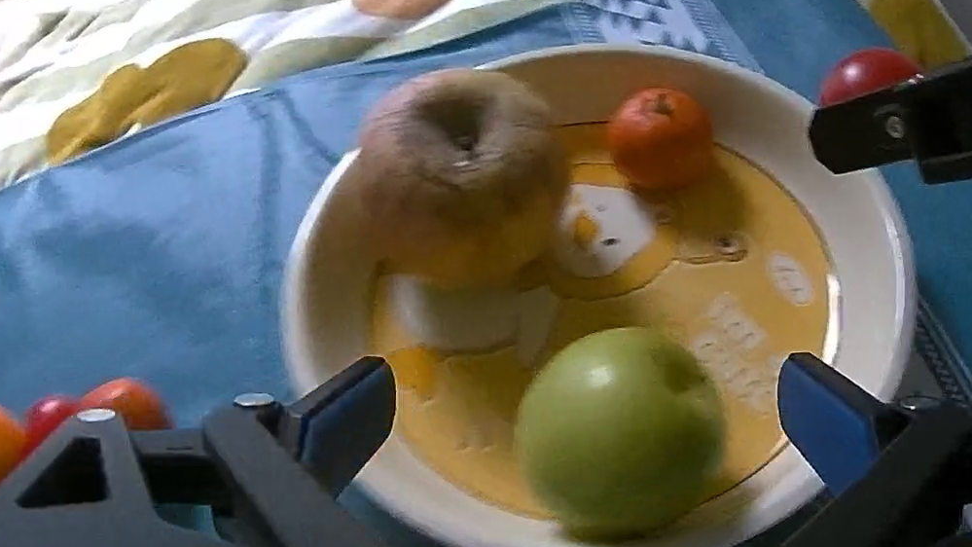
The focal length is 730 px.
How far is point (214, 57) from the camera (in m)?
0.687
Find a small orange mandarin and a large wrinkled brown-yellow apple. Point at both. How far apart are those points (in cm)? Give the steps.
Small orange mandarin: at (661, 138), depth ≈ 26.2 cm
Large wrinkled brown-yellow apple: at (457, 170), depth ≈ 21.1 cm
Gap across the image ≈ 6.6 cm
Depth gap = 26.2 - 21.1 = 5.1 cm
Total distance = √(gap across the image² + depth gap²) = √(6.6² + 5.1²) = 8.3 cm
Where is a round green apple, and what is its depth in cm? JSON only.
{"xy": [621, 430], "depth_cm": 14.7}
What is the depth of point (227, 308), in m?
0.261
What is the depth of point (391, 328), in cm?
24.4
